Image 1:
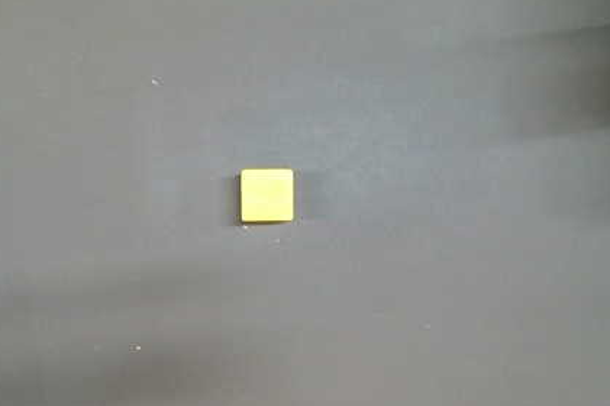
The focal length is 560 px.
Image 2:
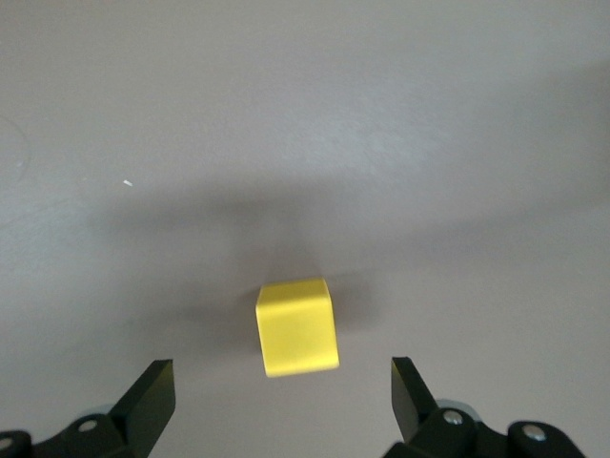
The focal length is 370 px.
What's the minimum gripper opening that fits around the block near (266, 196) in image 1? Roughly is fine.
about 0.05 m
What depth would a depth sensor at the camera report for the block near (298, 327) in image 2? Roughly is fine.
about 0.24 m
